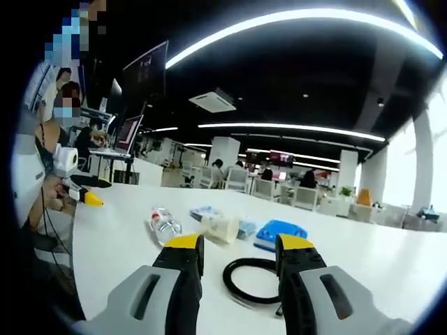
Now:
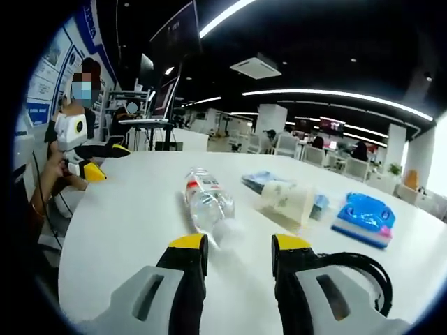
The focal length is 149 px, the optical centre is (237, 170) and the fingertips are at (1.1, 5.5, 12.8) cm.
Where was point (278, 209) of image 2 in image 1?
[212, 233]
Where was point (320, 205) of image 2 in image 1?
[244, 229]
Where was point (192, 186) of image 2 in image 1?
[156, 217]
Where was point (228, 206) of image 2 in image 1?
[178, 231]
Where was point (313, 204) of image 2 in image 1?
[239, 229]
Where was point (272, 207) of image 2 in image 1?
[208, 231]
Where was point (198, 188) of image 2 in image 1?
[159, 217]
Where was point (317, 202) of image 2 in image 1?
[243, 228]
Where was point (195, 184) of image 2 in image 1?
[158, 215]
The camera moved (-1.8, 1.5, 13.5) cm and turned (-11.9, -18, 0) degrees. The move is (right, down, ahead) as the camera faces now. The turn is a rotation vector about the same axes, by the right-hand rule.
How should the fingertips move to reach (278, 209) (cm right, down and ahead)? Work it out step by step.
Same point in image 1: (212, 233)
Lens distortion: too large to triangulate
Depth: about 23.7 cm
Right of the camera: about 6.9 cm
Down from the camera: about 6.6 cm
Offset = (right, down, depth) - fingertips = (6.9, 6.6, 23.7) - (1.1, 5.5, 12.8) = (5.8, 1.1, 10.9) cm
Between the fingers? no
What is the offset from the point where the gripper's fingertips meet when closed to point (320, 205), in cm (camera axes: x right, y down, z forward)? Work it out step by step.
Same point in image 1: (244, 229)
Lens distortion: too large to triangulate
Depth: about 25.1 cm
Right of the camera: about 16.1 cm
Down from the camera: about 6.8 cm
Offset = (right, down, depth) - fingertips = (16.1, 6.8, 25.1) - (1.1, 5.5, 12.8) = (15.0, 1.3, 12.3) cm
Between the fingers? no
